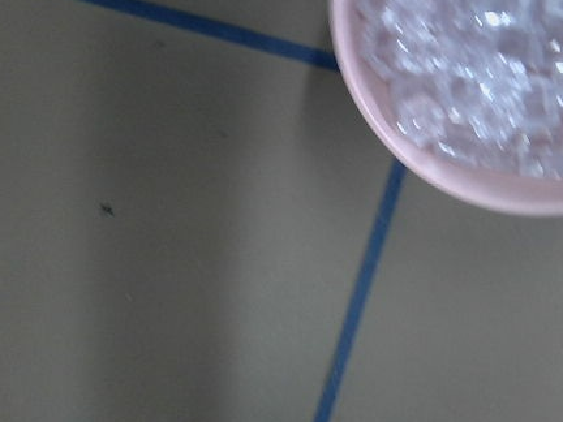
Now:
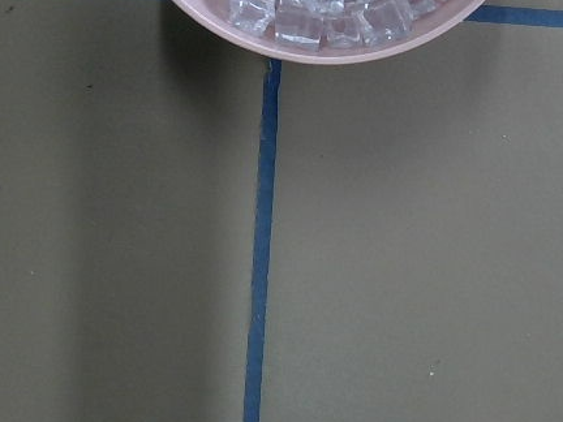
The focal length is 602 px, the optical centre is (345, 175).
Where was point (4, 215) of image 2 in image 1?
[114, 241]
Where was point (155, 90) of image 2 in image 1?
[287, 152]
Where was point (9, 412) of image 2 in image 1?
[84, 420]
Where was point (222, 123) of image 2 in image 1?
[344, 195]
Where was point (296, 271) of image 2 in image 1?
[382, 343]
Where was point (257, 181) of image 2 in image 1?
[365, 255]
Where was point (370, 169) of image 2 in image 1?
[473, 265]
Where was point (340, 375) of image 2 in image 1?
out of view
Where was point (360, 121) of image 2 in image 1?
[474, 219]
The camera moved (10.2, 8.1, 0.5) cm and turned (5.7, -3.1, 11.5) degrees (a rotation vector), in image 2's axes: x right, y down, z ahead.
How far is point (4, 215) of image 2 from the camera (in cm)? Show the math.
In image 1: (114, 241)
Lens distortion: small
Corrected for the turn = (114, 241) rotated by (-5.7, 3.1, -11.5) degrees = (170, 342)
Disparity in x = 170 - 4 = 166 px
Pixels from centre = 170 - 345 = -175 px
Depth = (focal length · move right - pixels from centre · move ahead) / disparity = (602 · 10.2 - (-175) · 0.5) / 166 = (6140.4 - (-87.5)) / 166 = 6227.9 / 166 = 37.5 cm
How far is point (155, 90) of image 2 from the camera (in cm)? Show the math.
In image 1: (287, 152)
Lens distortion: small
Corrected for the turn = (287, 152) rotated by (-5.7, 3.1, -11.5) degrees = (322, 220)
Disparity in x = 322 - 155 = 167 px
Pixels from centre = 322 - 345 = -23 px
Depth = (focal length · move right - pixels from centre · move ahead) / disparity = (602 · 10.2 - (-23) · 0.5) / 167 = (6140.4 - (-11.5)) / 167 = 6151.9 / 167 = 36.8 cm
